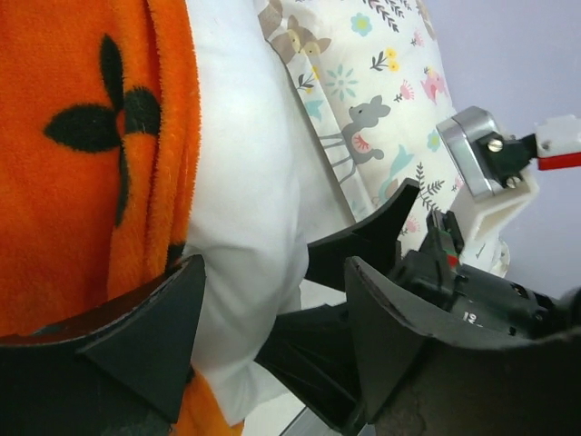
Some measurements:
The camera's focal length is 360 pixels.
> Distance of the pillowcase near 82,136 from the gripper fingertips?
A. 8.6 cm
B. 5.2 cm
A. 8.6 cm
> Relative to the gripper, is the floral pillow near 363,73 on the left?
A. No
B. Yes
A. No
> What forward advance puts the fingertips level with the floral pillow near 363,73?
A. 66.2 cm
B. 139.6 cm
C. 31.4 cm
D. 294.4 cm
C. 31.4 cm
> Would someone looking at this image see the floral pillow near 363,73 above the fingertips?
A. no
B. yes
B. yes
